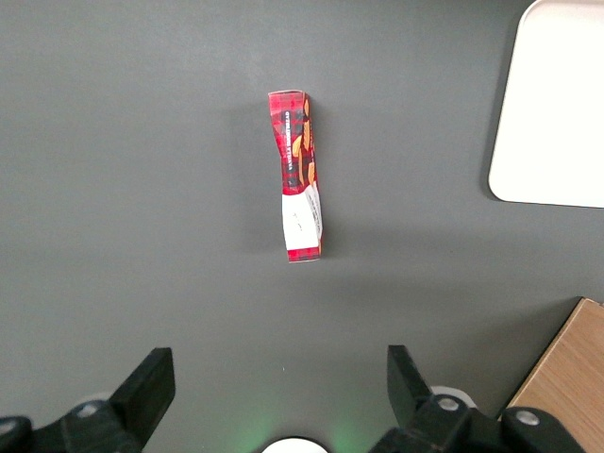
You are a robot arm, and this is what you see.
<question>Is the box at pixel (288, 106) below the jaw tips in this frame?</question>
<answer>no</answer>
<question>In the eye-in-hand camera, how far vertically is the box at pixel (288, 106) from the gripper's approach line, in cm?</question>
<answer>up by 15.2 cm</answer>
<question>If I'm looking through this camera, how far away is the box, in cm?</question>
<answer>42.6 cm</answer>
